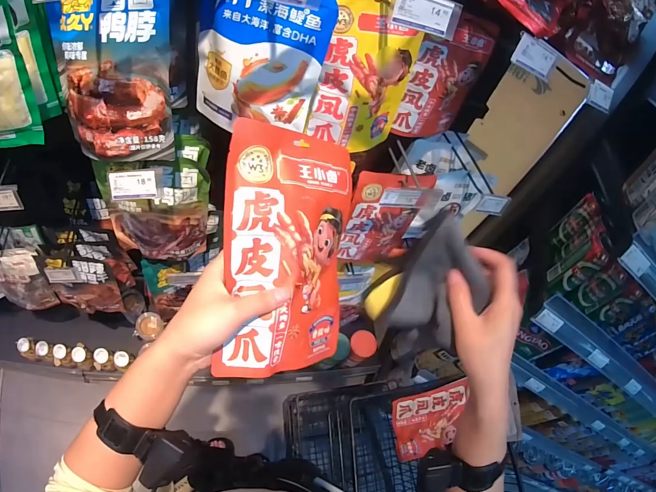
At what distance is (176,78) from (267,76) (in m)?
0.193

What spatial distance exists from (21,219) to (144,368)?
1010 mm

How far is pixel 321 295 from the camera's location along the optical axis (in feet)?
1.284

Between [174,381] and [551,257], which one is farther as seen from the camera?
[551,257]

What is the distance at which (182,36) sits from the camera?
16.95 inches

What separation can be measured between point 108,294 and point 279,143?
2.333 feet

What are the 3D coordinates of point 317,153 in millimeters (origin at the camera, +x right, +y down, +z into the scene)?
(-9, -97, 372)

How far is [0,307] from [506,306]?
1631mm

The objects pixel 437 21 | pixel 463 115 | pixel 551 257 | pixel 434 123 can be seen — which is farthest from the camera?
pixel 463 115

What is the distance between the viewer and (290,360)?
365 mm

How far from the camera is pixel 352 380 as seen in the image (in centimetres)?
150.0

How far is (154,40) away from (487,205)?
58.6 centimetres

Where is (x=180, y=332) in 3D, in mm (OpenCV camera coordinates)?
(-122, 74, 280)

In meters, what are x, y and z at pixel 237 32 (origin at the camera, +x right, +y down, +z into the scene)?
(-0.099, -0.253, 0.364)

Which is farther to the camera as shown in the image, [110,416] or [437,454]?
[437,454]

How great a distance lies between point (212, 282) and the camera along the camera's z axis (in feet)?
1.012

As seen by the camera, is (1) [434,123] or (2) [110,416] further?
(1) [434,123]

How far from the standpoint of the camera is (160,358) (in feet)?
0.906

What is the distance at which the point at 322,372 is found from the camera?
4.476 ft

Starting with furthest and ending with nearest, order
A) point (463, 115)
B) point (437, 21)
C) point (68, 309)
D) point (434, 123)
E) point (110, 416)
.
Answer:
point (68, 309)
point (463, 115)
point (434, 123)
point (437, 21)
point (110, 416)

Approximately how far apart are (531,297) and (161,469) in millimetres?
756

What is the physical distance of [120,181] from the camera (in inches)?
16.57

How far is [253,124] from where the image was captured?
0.995 feet
